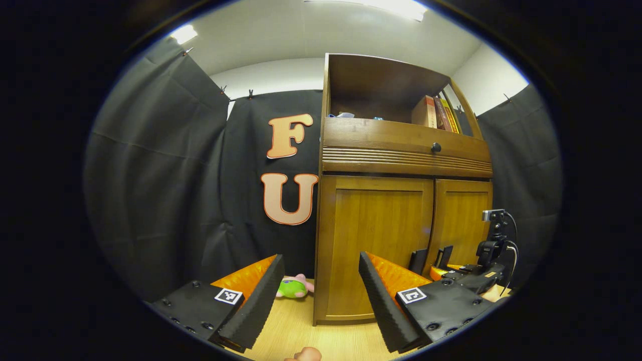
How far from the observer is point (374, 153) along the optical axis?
35.3 centimetres

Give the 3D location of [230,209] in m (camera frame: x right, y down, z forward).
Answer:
(-0.528, 0.180, 0.823)

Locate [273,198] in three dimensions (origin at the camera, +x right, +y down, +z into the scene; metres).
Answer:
(-0.270, 0.104, 0.887)

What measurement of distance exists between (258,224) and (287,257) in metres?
0.293

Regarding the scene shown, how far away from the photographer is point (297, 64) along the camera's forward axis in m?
1.338

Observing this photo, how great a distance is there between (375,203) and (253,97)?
1.292 meters

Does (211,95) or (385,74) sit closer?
(385,74)

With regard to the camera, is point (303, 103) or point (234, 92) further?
point (234, 92)

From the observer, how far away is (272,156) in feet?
3.053

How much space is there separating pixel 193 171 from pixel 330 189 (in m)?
0.718

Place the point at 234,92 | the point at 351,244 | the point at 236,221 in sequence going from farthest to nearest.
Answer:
the point at 234,92 > the point at 236,221 > the point at 351,244

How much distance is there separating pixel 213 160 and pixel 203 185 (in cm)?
19.2

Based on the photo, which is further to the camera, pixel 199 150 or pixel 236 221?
pixel 236 221

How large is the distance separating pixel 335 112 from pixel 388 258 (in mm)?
818

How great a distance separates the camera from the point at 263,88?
4.080 ft

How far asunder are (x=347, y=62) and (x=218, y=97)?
93.3cm

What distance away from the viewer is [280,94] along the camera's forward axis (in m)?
1.061

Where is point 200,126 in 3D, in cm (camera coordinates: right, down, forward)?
(-69.4, -36.8, 68.0)

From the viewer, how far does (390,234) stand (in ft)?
1.112

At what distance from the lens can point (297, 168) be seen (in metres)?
0.902

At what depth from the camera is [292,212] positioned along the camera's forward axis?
87.6cm

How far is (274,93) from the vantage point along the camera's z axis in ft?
3.501

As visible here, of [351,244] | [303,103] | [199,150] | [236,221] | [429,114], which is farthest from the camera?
[303,103]
